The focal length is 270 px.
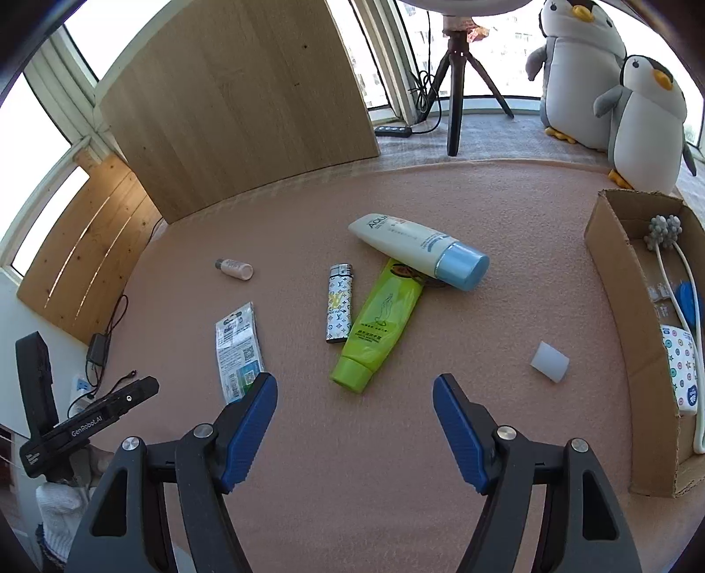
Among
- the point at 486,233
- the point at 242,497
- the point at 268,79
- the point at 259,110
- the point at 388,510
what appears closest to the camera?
the point at 388,510

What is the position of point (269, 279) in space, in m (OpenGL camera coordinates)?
(-0.099, 0.031, -0.310)

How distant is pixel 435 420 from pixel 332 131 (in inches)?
15.64

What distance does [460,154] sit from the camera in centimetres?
32.0

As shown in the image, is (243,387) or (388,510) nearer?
(388,510)

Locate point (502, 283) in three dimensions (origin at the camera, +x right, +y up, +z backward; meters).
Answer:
(0.130, 0.020, -0.213)

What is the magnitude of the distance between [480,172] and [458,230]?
10.9 centimetres

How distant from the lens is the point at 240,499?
0.190m

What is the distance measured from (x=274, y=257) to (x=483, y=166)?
11.62 inches

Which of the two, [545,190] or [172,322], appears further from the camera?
[172,322]

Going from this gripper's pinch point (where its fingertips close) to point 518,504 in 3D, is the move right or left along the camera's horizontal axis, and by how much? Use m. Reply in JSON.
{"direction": "right", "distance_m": 0.036}

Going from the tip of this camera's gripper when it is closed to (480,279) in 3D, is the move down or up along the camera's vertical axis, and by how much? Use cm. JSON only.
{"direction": "up", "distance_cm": 5.8}

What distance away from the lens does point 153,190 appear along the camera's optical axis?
473 mm

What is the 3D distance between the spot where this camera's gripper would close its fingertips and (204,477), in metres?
0.090

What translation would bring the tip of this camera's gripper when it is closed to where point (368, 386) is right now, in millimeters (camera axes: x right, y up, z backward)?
(10, -28, -82)

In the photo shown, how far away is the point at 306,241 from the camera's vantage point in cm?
32.1

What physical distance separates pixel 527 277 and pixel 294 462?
25.6 centimetres

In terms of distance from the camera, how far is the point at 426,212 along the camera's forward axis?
281mm

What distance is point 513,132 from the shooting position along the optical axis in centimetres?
31.4

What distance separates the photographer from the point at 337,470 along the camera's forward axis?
18.4 cm

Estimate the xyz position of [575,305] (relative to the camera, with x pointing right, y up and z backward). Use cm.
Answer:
(19.1, 0.0, -17.7)

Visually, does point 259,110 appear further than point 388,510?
Yes

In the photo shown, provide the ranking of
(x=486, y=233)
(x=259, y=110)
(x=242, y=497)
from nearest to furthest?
(x=242, y=497) < (x=486, y=233) < (x=259, y=110)

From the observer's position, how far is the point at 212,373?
271 millimetres

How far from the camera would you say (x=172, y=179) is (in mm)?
447

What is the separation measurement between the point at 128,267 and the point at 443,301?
2.343ft

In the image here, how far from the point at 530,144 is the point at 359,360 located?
1.302 ft
